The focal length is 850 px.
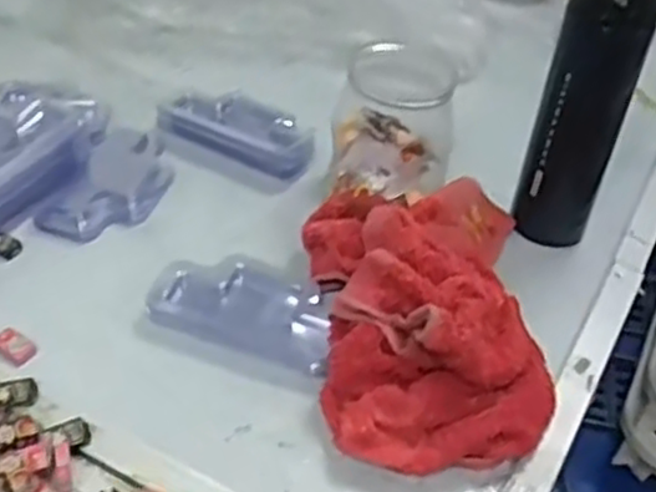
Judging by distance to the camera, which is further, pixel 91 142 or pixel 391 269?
pixel 91 142

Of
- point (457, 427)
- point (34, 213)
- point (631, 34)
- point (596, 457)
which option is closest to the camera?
point (457, 427)

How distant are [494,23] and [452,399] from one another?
492 mm

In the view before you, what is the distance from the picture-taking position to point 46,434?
20.11 inches

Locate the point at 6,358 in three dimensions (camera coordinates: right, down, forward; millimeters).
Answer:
(-209, 73, 553)

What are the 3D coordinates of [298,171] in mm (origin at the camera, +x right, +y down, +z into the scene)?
(-25, -63, 713)

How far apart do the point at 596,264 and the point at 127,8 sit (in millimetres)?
547

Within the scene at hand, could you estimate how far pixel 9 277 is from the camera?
0.61 metres

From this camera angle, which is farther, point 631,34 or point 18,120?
point 18,120

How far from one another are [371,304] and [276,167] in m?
0.20

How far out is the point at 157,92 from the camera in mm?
804

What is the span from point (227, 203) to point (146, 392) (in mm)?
190

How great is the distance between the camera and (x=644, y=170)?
2.547 ft

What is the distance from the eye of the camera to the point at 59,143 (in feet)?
2.25

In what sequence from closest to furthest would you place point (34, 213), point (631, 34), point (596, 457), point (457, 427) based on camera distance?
1. point (457, 427)
2. point (631, 34)
3. point (34, 213)
4. point (596, 457)

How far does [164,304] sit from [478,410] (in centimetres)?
22.3

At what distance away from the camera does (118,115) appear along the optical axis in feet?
2.53

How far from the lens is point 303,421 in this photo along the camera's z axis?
0.54m

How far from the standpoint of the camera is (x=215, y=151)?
28.70 inches

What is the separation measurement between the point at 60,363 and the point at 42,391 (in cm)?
2.3

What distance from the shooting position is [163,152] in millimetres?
730

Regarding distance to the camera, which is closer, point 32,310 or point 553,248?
point 32,310

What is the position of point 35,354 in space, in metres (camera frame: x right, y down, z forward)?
(-0.192, 0.071, 0.559)
